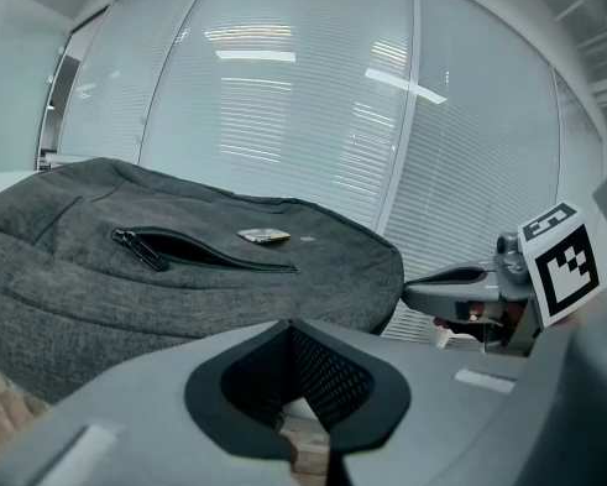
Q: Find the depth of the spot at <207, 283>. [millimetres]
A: approx. 119 mm
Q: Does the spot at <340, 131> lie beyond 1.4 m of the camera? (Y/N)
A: N
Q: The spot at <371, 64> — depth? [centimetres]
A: approx. 52.7 cm
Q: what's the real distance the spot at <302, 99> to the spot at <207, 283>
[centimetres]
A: approx. 72.7 cm
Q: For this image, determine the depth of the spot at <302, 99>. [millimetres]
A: approx. 580 mm
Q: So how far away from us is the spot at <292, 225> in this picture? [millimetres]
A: approx. 327 mm
